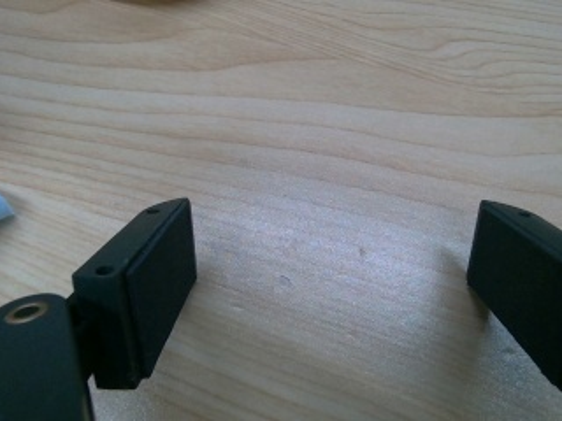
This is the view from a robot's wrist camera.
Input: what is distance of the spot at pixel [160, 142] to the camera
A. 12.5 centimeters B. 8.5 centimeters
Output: A
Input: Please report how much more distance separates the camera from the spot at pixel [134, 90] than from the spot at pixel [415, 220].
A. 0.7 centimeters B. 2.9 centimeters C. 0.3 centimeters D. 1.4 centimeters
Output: B
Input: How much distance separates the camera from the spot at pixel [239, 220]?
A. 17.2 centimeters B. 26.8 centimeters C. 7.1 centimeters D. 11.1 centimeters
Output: D
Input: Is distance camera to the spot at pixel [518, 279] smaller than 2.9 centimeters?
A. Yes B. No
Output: B
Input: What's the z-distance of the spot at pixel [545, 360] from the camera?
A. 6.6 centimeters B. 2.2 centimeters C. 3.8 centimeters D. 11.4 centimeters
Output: A
